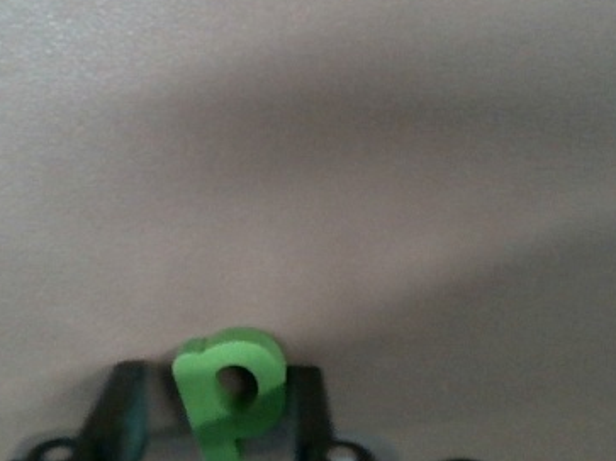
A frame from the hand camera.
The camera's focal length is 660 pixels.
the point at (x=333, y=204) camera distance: 15 cm
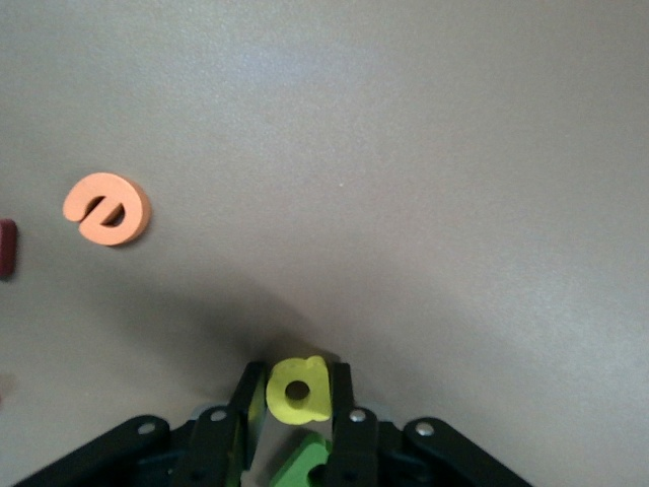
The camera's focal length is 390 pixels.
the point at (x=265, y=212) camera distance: 15 cm
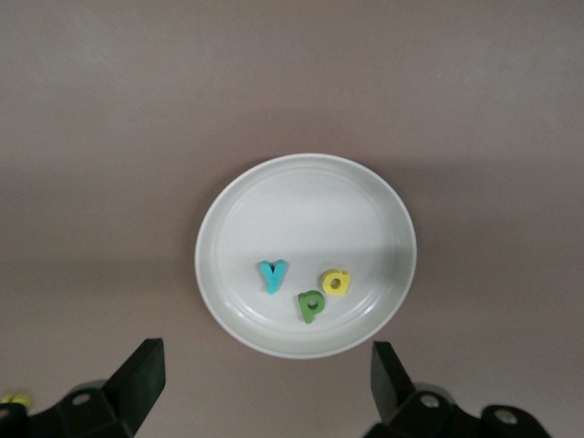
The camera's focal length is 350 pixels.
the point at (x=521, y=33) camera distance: 30 cm
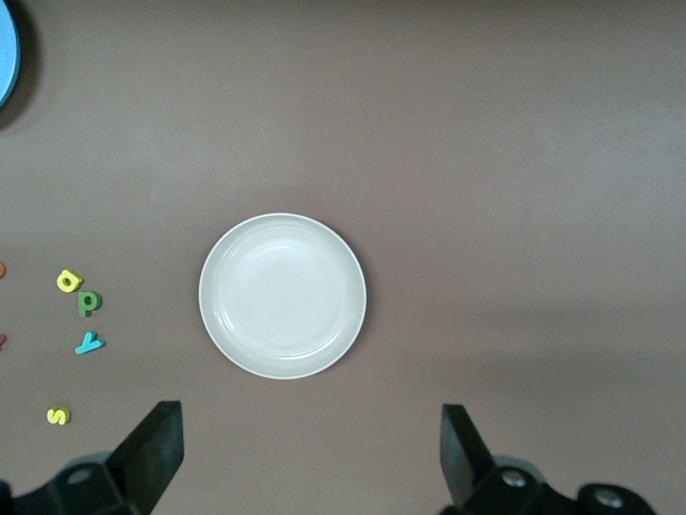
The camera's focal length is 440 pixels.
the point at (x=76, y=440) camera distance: 58 cm
